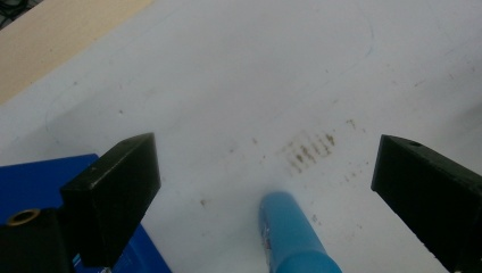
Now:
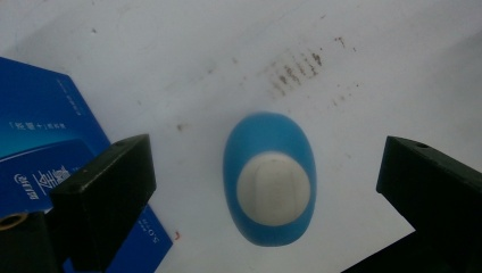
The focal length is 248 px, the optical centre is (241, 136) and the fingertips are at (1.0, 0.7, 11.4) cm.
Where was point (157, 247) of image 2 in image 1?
out of view
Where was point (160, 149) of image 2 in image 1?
[184, 223]
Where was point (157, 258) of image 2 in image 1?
out of view
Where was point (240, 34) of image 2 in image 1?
[259, 117]
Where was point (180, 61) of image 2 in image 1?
[203, 141]
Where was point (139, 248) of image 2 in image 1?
out of view
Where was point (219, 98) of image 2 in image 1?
[240, 175]
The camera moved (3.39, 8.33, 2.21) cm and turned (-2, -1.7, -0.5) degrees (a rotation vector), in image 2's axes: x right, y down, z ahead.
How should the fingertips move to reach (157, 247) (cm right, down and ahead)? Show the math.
Same point in image 1: out of view, so can't triangulate
Depth by eye ≈ 27.8 cm
Right of the camera = (x − centre x) × depth / focal length = (157 − 241) × 27.8 / 248 = -9.4 cm
Down from the camera = (y − centre y) × depth / focal length = (247 − 136) × 27.8 / 248 = 12.4 cm
Offset = (right, down, depth) − fingertips = (-9.4, 12.4, 27.8) − (1.0, 0.7, 11.4) = (-10.4, 11.7, 16.4) cm
Would the fingertips close on that exact spot? no
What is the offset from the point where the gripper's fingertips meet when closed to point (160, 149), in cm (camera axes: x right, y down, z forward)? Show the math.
Same point in image 1: (184, 223)
Lens distortion: small
Without the rotation = (184, 223) rotated by (2, 1.7, 0.5) degrees = (192, 212)
Shift in y = 212 − 149 = 63 px
Pixels from centre = 212 − 136 = 76 px
Depth = (focal length × move down − pixels from centre × move ahead) / shift = (248 × 8.33 − 76 × 2.21) / 63 = (2065.84 − 167.96) / 63 = 1897.88 / 63 = 30.1 cm
Right of the camera = (x − centre x) × depth / focal length = (160 − 241) × 30.1 / 248 = -9.8 cm
Down from the camera = (y − centre y) × depth / focal length = (149 − 136) × 30.1 / 248 = 1.6 cm
Offset = (right, down, depth) − fingertips = (-9.8, 1.6, 30.1) − (1.0, 0.7, 11.4) = (-10.8, 0.9, 18.7) cm
Would the fingertips close on that exact spot? no
